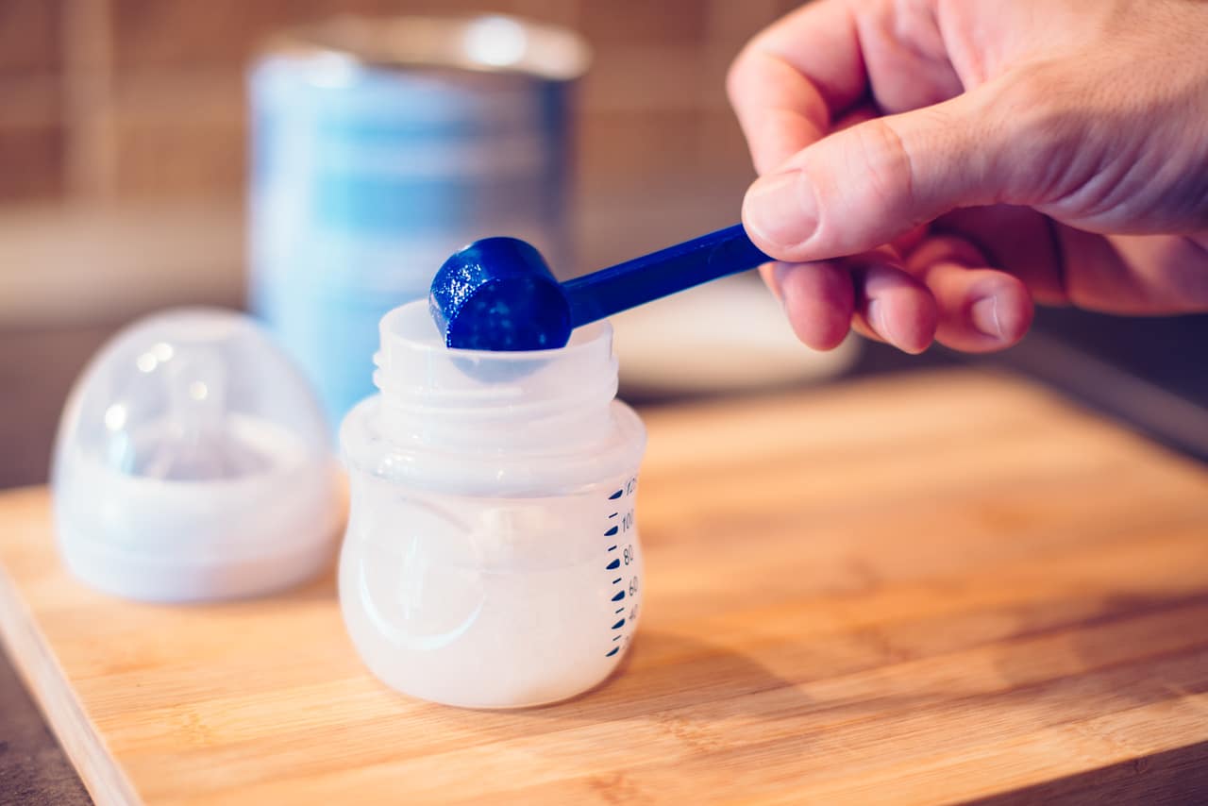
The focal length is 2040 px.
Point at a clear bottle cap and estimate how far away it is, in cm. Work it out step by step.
Pixel: (192, 463)
Opposite edges: (149, 318), (233, 596)
Size in the image = sqrt((233 - 149)**2 + (596 - 318)**2) = 290 px
Physical size ~ 8.0 cm
Depth = focal length * physical size / size in the image = 2040 * 8.0 / 290 = 56.3 cm
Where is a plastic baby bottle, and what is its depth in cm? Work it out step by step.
Pixel: (492, 518)
Opposite edges: (488, 352), (495, 707)
Size in the image = sqrt((495 - 488)**2 + (707 - 352)**2) = 355 px
Physical size ~ 8.5 cm
Depth = focal length * physical size / size in the image = 2040 * 8.5 / 355 = 48.8 cm
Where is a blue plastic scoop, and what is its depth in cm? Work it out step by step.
Pixel: (553, 309)
Opposite edges: (432, 310), (766, 255)
Size in the image = sqrt((766 - 432)**2 + (310 - 255)**2) = 338 px
Physical size ~ 8.0 cm
Depth = focal length * physical size / size in the image = 2040 * 8.0 / 338 = 48.3 cm
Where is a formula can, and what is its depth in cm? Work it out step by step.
Pixel: (397, 172)
Opposite edges: (267, 324), (528, 23)
Size in the image = sqrt((528 - 267)**2 + (324 - 23)**2) = 398 px
Physical size ~ 12.6 cm
Depth = focal length * physical size / size in the image = 2040 * 12.6 / 398 = 64.6 cm
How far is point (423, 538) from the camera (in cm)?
48.8
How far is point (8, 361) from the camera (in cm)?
79.6
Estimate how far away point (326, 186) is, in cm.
64.2
